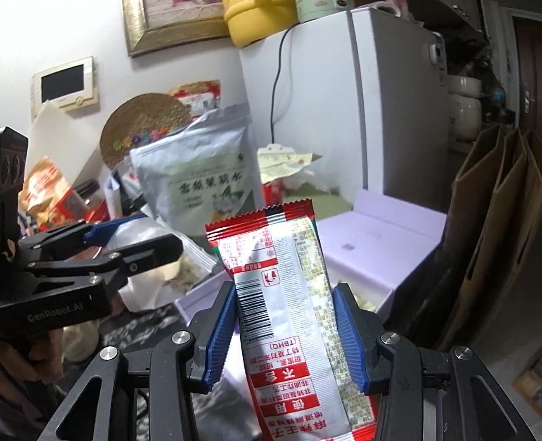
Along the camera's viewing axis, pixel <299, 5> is 443 mm out.
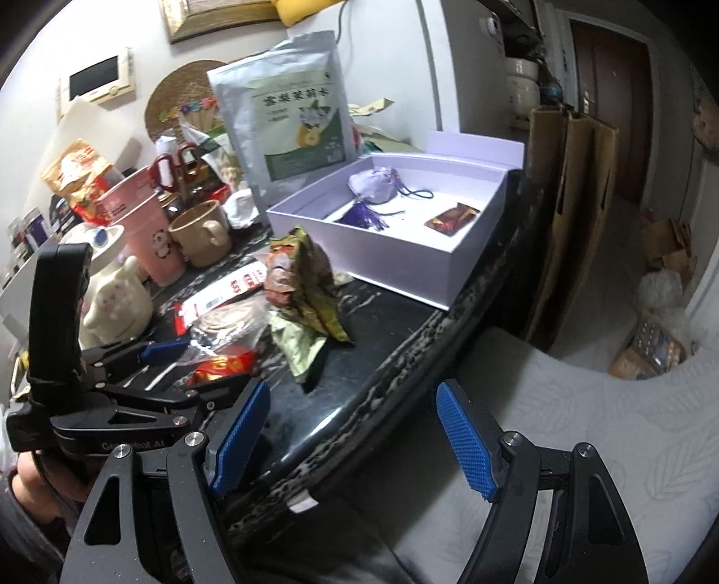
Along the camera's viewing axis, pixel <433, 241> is 295 mm out.
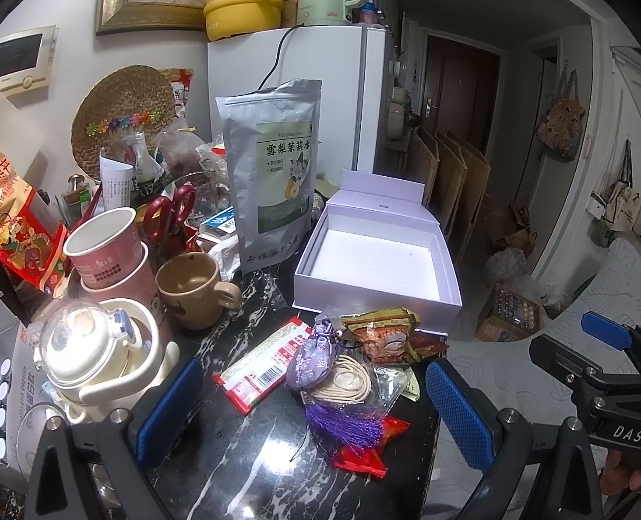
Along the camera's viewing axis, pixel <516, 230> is 1502 mm out.
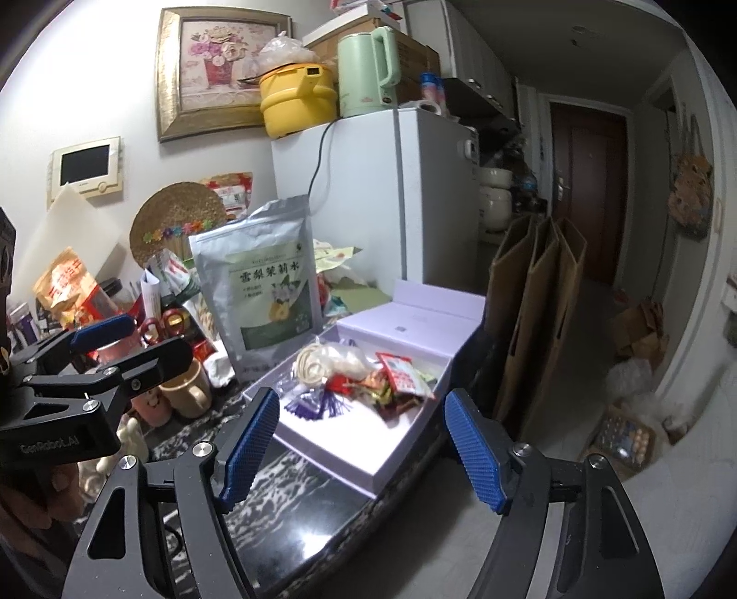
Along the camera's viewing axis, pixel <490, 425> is 91 mm out.
